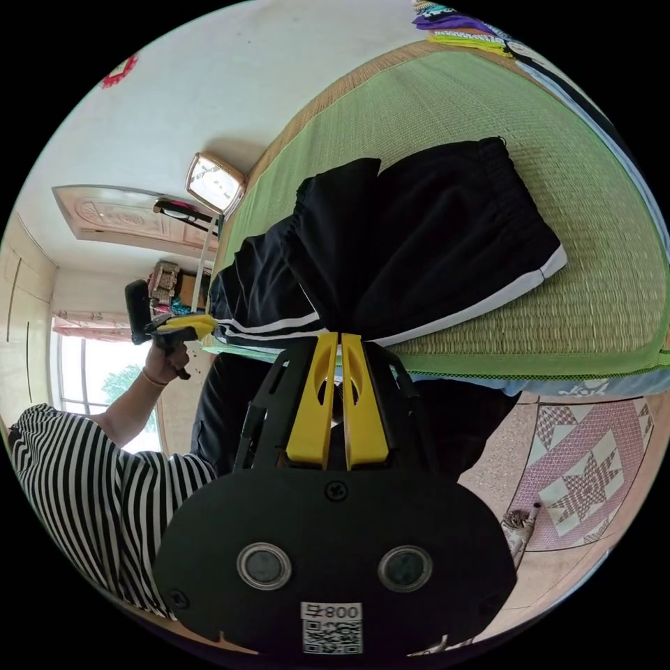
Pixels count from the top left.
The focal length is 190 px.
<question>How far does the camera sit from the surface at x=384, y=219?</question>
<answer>5.6 inches</answer>
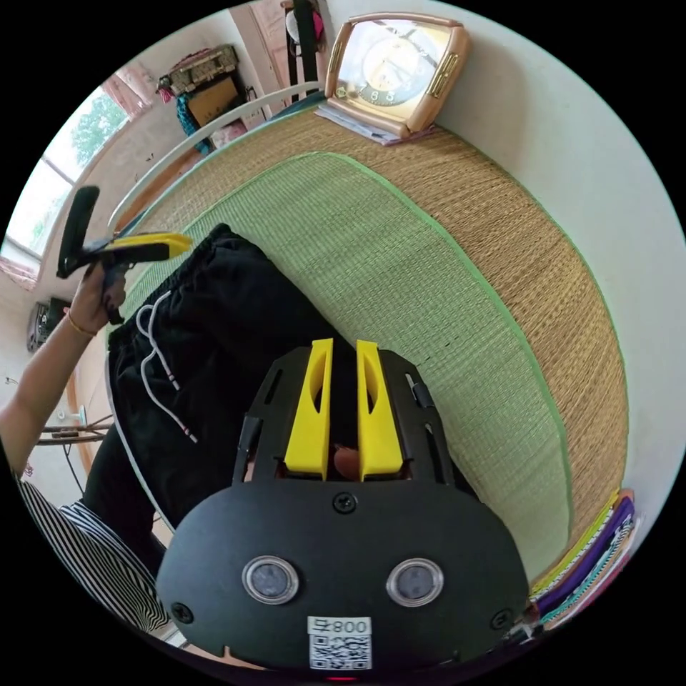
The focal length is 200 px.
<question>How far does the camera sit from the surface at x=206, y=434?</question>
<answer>6.8 inches</answer>
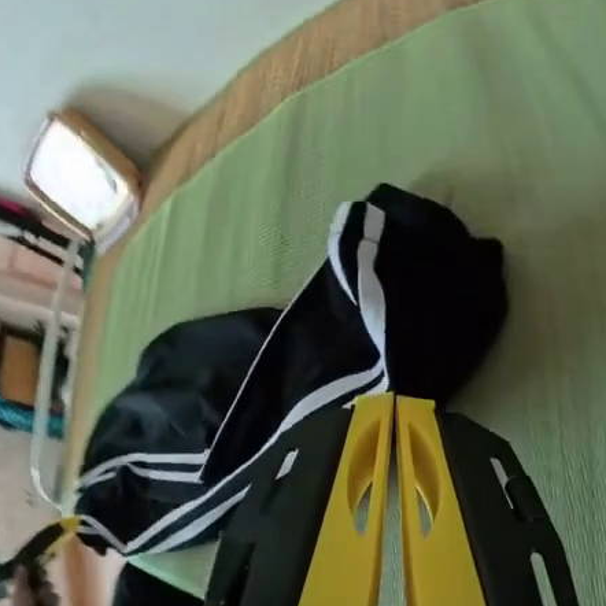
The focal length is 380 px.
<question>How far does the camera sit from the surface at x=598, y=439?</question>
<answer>5.8 inches</answer>
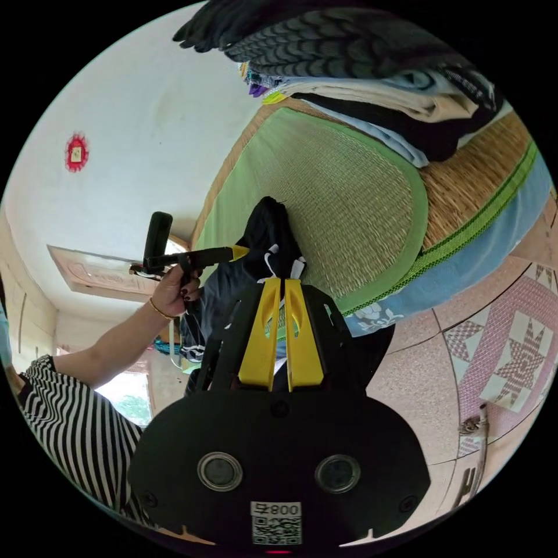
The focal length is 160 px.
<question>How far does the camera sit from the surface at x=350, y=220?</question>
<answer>5.9 inches</answer>
